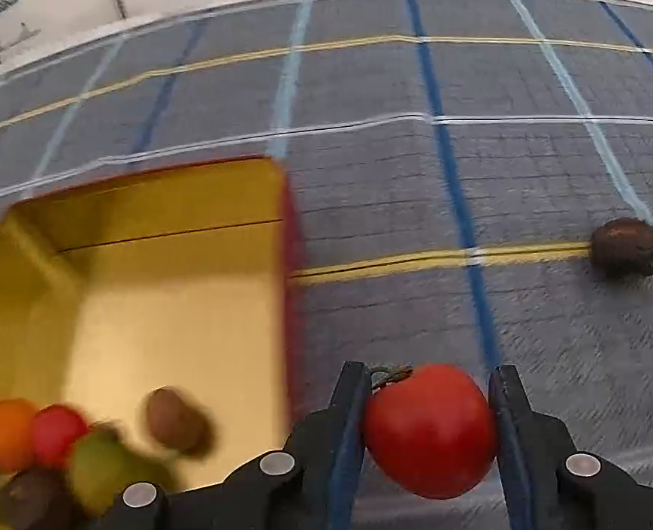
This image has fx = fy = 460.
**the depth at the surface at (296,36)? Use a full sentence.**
The estimated depth of the surface at (296,36) from the camera is 36.0 centimeters.

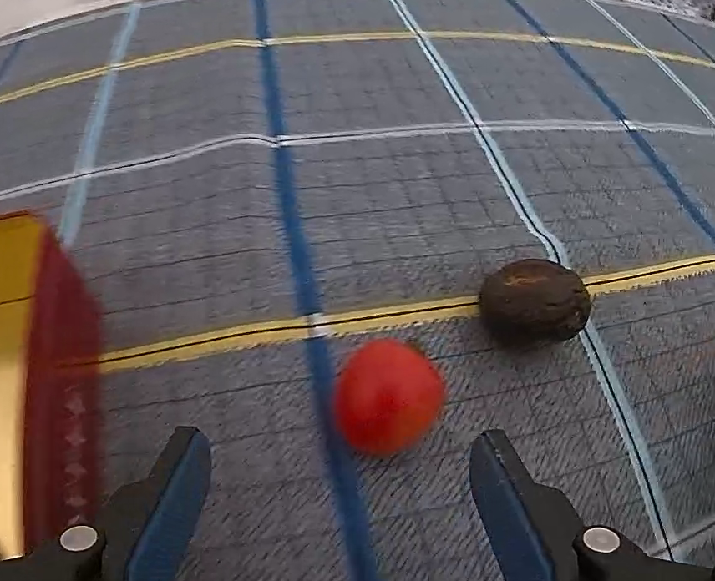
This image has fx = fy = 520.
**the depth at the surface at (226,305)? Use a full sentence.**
The estimated depth of the surface at (226,305) from the camera is 18.3 centimeters.

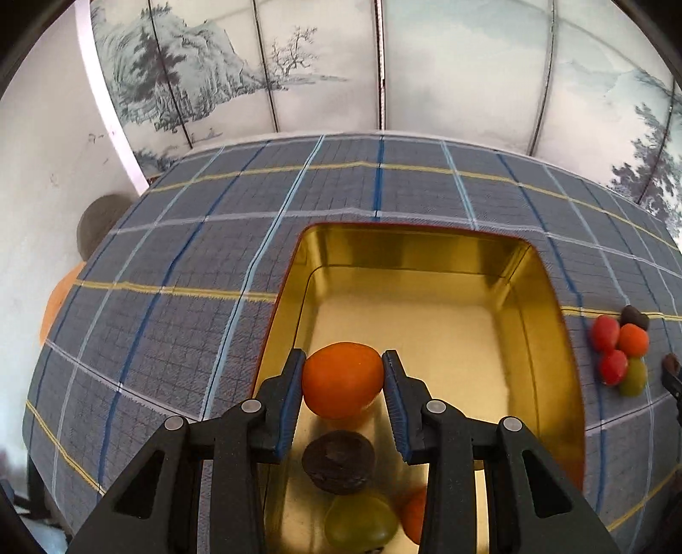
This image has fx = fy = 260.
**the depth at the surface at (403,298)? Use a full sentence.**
The estimated depth of the surface at (403,298) from the camera is 19.3 centimeters.

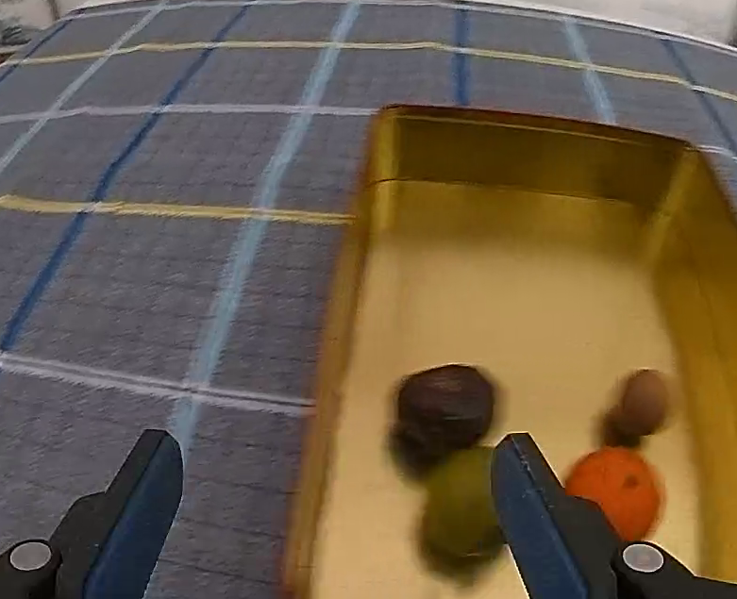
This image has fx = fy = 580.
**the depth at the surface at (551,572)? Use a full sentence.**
The estimated depth of the surface at (551,572) from the camera is 8.2 centimeters.

